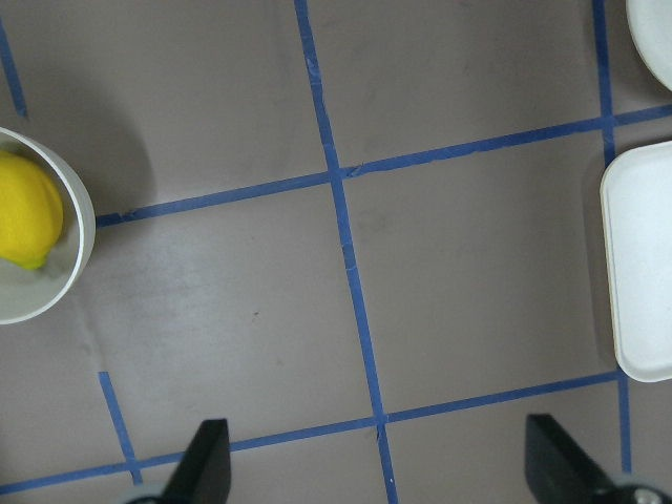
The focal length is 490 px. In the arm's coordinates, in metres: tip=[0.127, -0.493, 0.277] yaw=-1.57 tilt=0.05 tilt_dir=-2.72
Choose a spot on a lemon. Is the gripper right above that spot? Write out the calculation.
Lemon: at (32, 205)
Where the gripper would land: (345, 267)
Gap right in the picture ~ -0.239 m
Gap up in the picture ~ 0.064 m
Picture right, in the arm's axes = (cos(yaw), sin(yaw)) = (cos(-1.57), sin(-1.57)) = (0.001, -1.000)
Picture up, in the arm's axes = (-sin(yaw), cos(yaw)) = (1.000, 0.001)
Move = gap right * picture right + gap up * picture up = -0.239 * (0.001, -1.000) + 0.064 * (1.000, 0.001) = (0.064, 0.239) m
Target = tip + move = (0.127, -0.493) + (0.064, 0.239) = (0.191, -0.254) m
Distance to move = sqrt(0.064**2 + 0.239**2) = 0.247 m
Lined up (within 0.02 m)? 0.247 >= 0.02, so no
